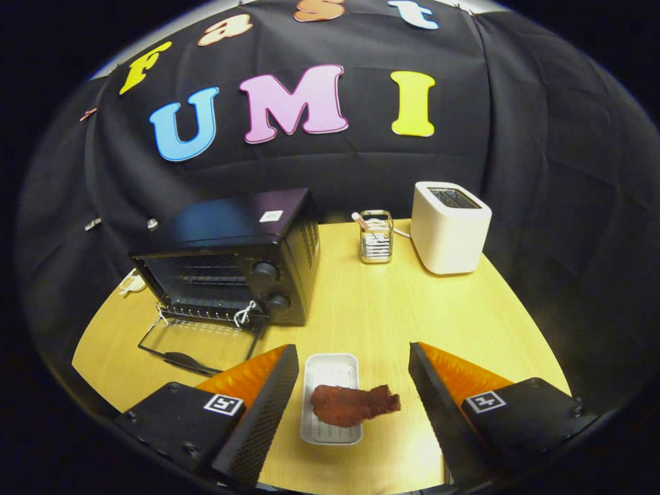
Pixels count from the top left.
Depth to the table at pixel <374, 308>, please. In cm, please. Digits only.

38.8

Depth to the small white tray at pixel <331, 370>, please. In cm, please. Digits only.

26.6

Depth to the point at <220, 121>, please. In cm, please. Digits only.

65.0

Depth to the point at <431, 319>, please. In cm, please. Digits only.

33.9

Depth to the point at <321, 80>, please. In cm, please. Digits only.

58.8

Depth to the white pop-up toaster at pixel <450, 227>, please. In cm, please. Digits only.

37.4

